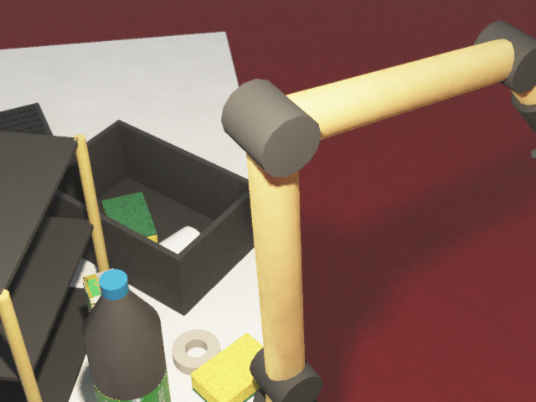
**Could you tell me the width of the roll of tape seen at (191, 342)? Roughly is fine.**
About 71 millimeters, judging by the image.

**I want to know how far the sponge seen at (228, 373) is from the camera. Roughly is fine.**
Around 1121 millimeters.

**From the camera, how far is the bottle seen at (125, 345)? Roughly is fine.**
Approximately 893 millimeters.

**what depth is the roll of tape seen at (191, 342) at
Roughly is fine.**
I'd estimate 1188 millimeters.

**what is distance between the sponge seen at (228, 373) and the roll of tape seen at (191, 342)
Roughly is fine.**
My estimate is 93 millimeters.

